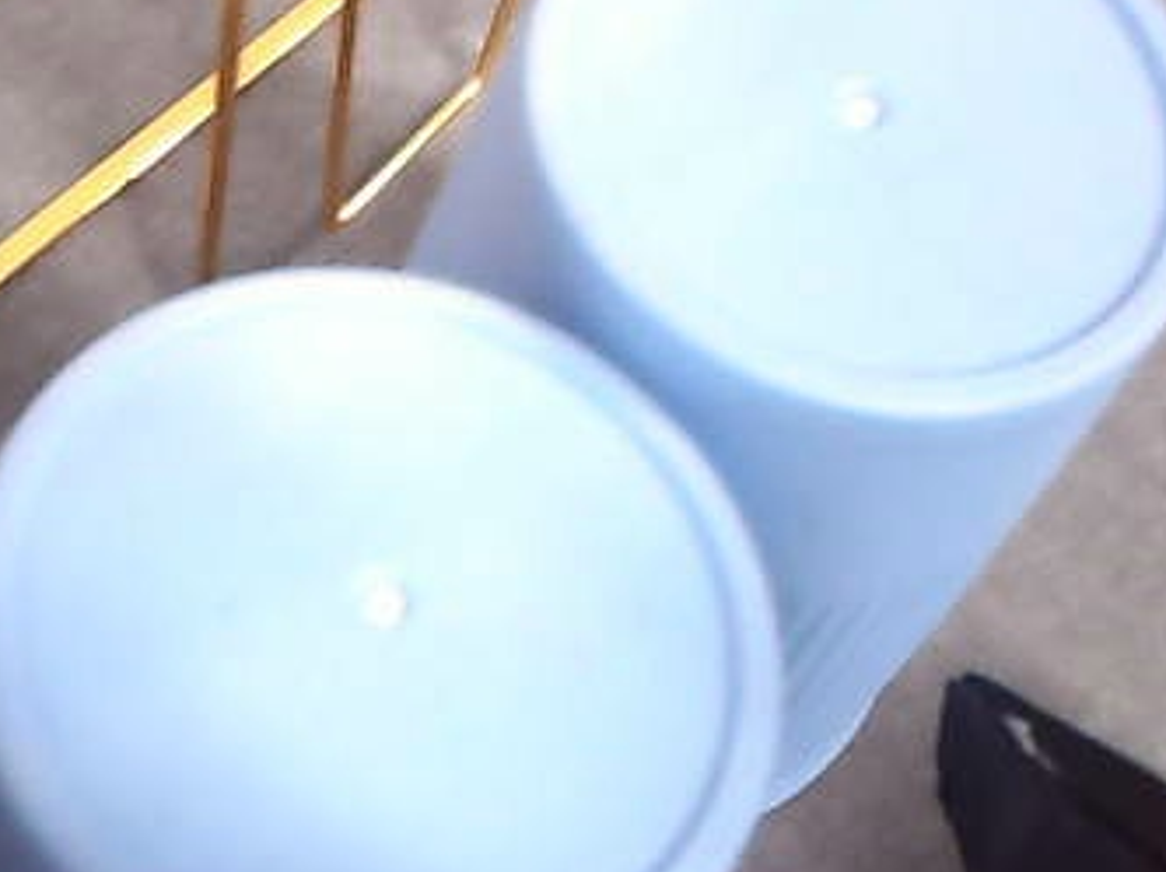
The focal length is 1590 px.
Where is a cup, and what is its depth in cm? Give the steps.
Location: (845, 138)
Opposite edges: (515, 42), (1062, 462)
Apparent size = sqrt((1062 - 515)**2 + (462 - 42)**2) = 690 px
Actual size ~ 5.6 cm
Depth = focal length * actual size / apparent size = 1590 * 5.6 / 690 = 12.9 cm
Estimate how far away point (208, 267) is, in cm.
26.5
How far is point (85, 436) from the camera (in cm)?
10.7
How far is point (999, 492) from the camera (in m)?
0.130
